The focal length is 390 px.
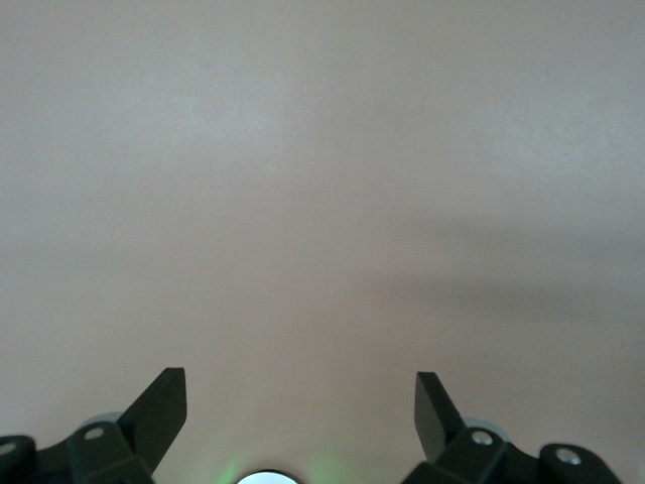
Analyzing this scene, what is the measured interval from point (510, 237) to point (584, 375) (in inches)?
10.30

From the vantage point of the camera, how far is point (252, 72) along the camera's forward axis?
55.4 cm

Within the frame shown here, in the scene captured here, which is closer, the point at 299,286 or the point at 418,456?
the point at 299,286

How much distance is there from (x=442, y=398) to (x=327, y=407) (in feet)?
1.861

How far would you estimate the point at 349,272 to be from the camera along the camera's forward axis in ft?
1.982

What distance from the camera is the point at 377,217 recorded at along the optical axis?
0.586 meters

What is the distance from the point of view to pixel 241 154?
577mm

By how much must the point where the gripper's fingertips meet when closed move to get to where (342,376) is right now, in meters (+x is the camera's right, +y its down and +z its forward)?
(0.037, 0.151, 0.474)

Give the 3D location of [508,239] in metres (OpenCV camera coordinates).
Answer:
(0.274, -0.010, 0.584)

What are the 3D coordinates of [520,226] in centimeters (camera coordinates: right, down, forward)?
(29.0, -3.0, 57.9)

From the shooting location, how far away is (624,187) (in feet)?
1.843

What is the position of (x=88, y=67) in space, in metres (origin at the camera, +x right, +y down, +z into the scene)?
(-0.345, -0.260, 0.562)

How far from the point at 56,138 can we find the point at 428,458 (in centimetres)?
67.4

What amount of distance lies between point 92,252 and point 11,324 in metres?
0.197

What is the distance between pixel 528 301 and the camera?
0.600 metres

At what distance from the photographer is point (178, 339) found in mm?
638

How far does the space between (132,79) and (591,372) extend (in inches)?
32.86

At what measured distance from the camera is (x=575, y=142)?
1.814 feet

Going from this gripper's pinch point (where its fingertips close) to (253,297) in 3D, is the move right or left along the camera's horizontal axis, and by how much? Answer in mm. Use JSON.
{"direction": "left", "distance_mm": 104}

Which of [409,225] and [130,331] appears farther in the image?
[130,331]

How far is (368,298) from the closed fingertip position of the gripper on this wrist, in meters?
0.453

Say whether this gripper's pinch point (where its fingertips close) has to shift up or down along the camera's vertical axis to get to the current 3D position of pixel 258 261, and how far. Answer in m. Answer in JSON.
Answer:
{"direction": "up", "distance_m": 0.039}

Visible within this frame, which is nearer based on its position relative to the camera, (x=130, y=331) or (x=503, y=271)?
(x=503, y=271)

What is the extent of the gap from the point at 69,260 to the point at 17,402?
28.3 cm

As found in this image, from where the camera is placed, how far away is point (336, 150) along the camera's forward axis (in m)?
0.570
